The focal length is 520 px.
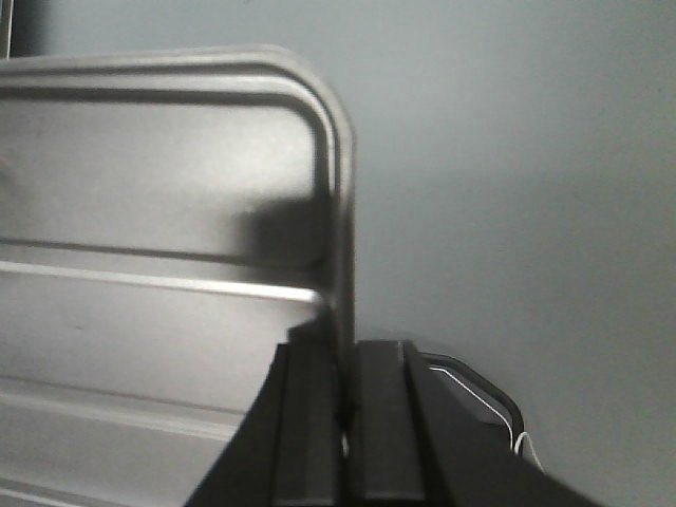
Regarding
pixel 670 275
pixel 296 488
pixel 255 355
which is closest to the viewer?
pixel 296 488

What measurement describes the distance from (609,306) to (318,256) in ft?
3.04

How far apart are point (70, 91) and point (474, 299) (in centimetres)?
86.5

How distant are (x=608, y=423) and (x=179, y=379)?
38.95 inches

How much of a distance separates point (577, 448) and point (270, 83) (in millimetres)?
1028

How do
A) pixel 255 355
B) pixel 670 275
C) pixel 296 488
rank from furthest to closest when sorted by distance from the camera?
pixel 670 275 > pixel 255 355 > pixel 296 488

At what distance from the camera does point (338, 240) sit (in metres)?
0.13

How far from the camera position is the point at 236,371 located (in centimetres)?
15.9

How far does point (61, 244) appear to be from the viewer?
15.6 centimetres

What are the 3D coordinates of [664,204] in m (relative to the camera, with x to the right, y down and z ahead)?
(0.568, -0.058, 0.901)

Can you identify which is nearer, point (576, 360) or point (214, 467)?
point (214, 467)

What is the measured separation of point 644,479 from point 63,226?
111.4 centimetres

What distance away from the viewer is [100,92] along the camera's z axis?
13.8cm

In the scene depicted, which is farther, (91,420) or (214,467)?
(91,420)

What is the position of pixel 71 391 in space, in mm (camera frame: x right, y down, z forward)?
(-88, 51, 175)

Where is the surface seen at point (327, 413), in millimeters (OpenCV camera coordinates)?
(-1, 30, 90)

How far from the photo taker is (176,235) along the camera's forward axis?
0.15m

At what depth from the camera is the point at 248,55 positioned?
0.392 feet

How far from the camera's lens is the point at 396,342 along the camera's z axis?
11.2 cm

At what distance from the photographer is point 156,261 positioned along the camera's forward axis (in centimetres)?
15.2

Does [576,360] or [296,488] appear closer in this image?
[296,488]

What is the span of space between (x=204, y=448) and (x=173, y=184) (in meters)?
0.09

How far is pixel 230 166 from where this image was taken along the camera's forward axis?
0.451 feet
